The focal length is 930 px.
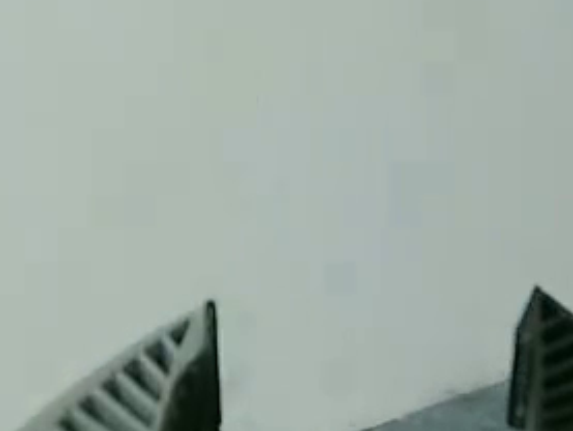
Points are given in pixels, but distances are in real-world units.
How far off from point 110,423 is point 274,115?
0.389m

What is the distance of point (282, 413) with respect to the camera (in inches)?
20.86

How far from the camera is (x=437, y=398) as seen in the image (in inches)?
21.03

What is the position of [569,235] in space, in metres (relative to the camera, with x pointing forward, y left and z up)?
(0.514, -0.157, -0.011)

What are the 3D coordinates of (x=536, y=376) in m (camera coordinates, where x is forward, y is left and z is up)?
(0.109, -0.029, -0.019)

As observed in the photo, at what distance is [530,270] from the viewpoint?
0.518m

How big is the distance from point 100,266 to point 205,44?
13.0cm

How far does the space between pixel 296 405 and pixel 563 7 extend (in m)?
0.261

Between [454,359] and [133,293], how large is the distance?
183 millimetres

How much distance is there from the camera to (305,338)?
0.519 metres

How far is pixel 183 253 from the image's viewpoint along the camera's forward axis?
1.640 ft

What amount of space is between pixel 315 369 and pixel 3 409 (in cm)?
17.0

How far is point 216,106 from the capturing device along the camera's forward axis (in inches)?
18.88

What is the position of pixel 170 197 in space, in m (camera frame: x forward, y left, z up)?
(0.491, 0.061, 0.009)

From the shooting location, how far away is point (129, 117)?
0.478 meters

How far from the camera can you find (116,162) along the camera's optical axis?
0.484 meters

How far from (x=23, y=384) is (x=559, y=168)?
0.312 metres

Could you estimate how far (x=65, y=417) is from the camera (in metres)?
0.103
